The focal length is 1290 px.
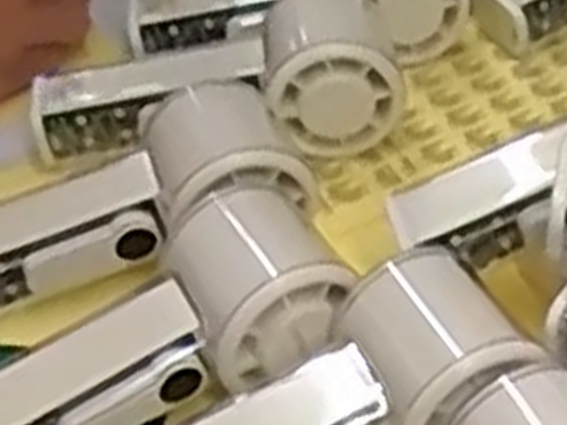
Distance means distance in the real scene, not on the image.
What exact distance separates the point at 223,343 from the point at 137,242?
80 mm

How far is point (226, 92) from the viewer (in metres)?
0.52

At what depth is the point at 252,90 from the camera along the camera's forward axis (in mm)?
525

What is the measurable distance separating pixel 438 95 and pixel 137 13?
0.14m

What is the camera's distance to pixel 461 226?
0.46 metres

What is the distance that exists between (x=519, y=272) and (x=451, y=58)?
15.5 centimetres

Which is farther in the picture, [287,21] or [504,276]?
[287,21]

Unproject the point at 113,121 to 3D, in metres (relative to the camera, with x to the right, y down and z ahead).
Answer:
(-0.071, -0.039, 0.556)

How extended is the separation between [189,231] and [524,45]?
8.27 inches

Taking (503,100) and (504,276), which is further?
(503,100)

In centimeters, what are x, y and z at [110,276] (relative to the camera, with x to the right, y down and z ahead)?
(-6.5, 2.4, 50.3)

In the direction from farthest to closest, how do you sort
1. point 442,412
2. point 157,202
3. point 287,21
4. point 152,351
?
1. point 287,21
2. point 157,202
3. point 152,351
4. point 442,412

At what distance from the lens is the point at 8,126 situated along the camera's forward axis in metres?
0.59

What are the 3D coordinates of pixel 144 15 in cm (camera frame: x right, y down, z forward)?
(-6.3, -8.9, 58.9)

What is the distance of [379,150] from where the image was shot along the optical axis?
555 mm

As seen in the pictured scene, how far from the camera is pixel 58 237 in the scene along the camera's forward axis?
0.49m

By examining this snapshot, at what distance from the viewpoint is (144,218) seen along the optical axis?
19.45 inches

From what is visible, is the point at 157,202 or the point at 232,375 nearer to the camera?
the point at 232,375

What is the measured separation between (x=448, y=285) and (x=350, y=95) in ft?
0.36

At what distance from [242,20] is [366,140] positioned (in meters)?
0.08

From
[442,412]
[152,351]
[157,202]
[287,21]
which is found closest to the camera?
[442,412]

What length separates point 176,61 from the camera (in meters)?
0.56

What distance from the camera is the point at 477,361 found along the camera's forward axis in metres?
0.40
